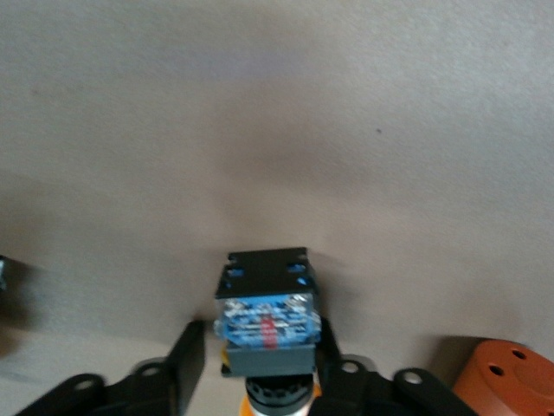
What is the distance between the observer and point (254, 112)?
0.111m

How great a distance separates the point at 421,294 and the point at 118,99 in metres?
0.139

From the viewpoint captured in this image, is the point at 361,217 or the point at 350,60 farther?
the point at 361,217

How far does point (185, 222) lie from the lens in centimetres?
12.9

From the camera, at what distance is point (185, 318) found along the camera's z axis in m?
0.151

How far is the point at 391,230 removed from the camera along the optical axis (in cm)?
12.9

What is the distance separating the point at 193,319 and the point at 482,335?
5.23 inches

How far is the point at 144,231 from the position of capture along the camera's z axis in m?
0.131

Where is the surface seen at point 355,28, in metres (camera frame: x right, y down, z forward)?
(0.022, -0.055, 0.099)

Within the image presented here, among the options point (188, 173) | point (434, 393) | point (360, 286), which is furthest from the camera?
point (360, 286)

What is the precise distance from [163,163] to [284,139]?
0.144 feet

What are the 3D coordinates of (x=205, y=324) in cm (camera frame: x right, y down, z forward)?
(-3.4, 5.2, 15.3)

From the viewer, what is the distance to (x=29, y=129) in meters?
0.114

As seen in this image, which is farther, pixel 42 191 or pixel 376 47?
pixel 42 191

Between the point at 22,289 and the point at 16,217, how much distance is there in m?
0.038

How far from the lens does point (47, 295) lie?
14.7 centimetres

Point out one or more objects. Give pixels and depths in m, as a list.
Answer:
- yellow-capped button (267, 324): 0.117 m

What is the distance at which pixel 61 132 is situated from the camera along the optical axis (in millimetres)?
115
